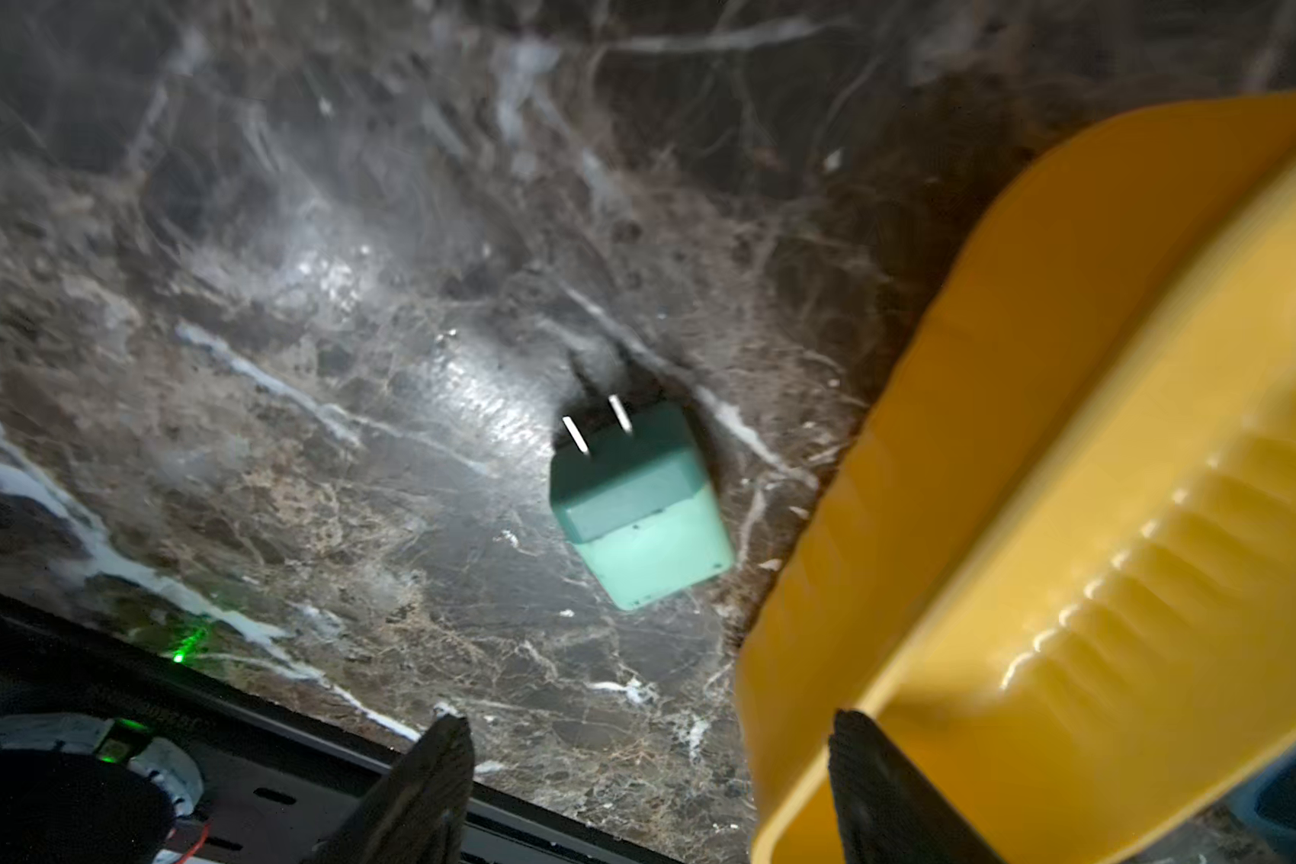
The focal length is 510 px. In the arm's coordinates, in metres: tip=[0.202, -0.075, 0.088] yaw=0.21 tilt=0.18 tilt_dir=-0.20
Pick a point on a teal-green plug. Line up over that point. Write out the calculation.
Teal-green plug: pixel (633, 500)
Where the gripper would land: (613, 541)
Offset right in the image ≈ 0.006 m
Offset up in the image ≈ 0.012 m
Image right, in the arm's axes = (cos(yaw), sin(yaw)) = (cos(0.21), sin(0.21)) = (0.978, 0.208)
Image up, in the arm's axes = (-sin(yaw), cos(yaw)) = (-0.208, 0.978)
Move = offset right · image right + offset up · image up = 0.006 · (0.978, 0.208) + 0.012 · (-0.208, 0.978) = (0.003, 0.013) m
New position = tip + move = (0.202, -0.075) + (0.003, 0.013) = (0.205, -0.062) m
Length of the move = √(0.003² + 0.013²) = 0.013 m
Lined up before the move (within 0.02 m)? 0.013 < 0.02, so yes
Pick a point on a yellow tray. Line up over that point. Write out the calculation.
Yellow tray: pixel (1085, 576)
Where the gripper would land: (613, 541)
Offset right in the image ≈ 0.195 m
Offset up in the image ≈ -0.061 m
Image right, in the arm's axes = (cos(yaw), sin(yaw)) = (cos(0.21), sin(0.21)) = (0.978, 0.208)
Image up, in the arm's axes = (-sin(yaw), cos(yaw)) = (-0.208, 0.978)
Move = offset right · image right + offset up · image up = 0.195 · (0.978, 0.208) + (-0.061) · (-0.208, 0.978) = (0.203, -0.019) m
New position = tip + move = (0.202, -0.075) + (0.203, -0.019) = (0.405, -0.094) m
Length of the move = √(0.203² + (-0.019)²) = 0.204 m
Lined up before the move (within 0.02 m)? 0.204 ≥ 0.02, so no
